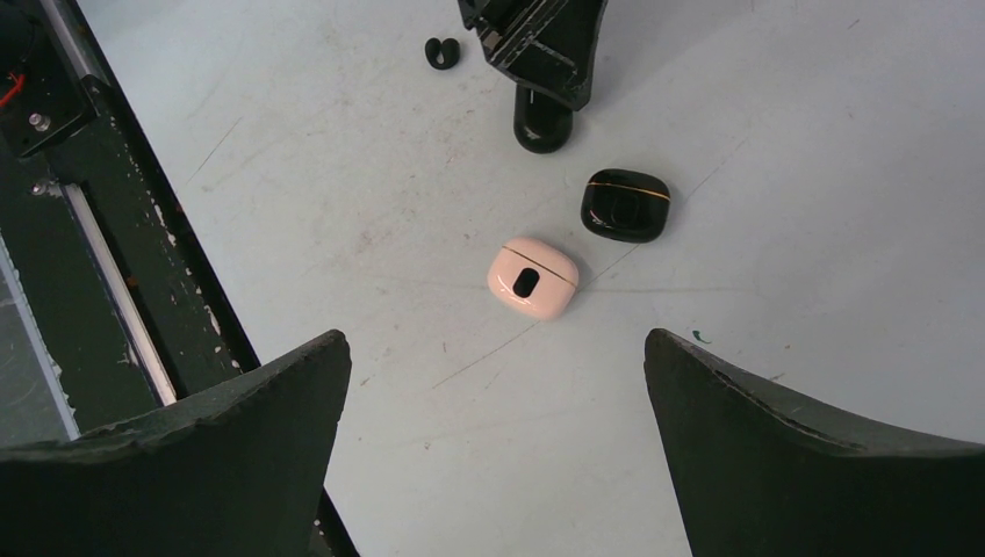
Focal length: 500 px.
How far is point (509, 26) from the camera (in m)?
0.258
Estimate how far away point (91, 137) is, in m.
0.398
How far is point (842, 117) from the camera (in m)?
0.323
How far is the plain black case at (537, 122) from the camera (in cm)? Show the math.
Physical size: about 4.0 cm
Edge pixels: (513, 114), (570, 134)
Size in the image = sqrt((570 - 513)^2 + (134 - 114)^2) = 60 px
Distance from the camera = focal length * physical size / size in the image = 500 * 4.0 / 60 = 33.3 cm
